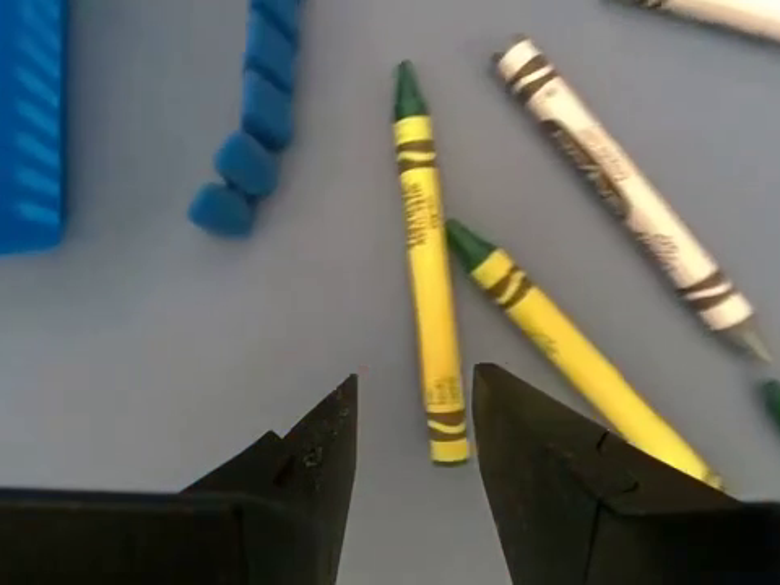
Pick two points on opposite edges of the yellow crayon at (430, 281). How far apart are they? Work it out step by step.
True span ≈ 9.2 cm
Edge pixels: (405, 62), (451, 464)
Span in pixels = √((451 − 405)² + (464 − 62)²) = 405 px
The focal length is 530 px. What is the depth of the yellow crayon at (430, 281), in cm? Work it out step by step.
Depth = focal length × true span / span in pixels = 530 × 9.2 / 405 = 12.0 cm
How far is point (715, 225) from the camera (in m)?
0.119
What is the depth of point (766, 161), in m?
0.119
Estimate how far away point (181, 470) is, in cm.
12.8
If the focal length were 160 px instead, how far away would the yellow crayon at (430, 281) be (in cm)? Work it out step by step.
Depth = focal length × true span / span in pixels = 160 × 9.2 / 405 = 3.6 cm
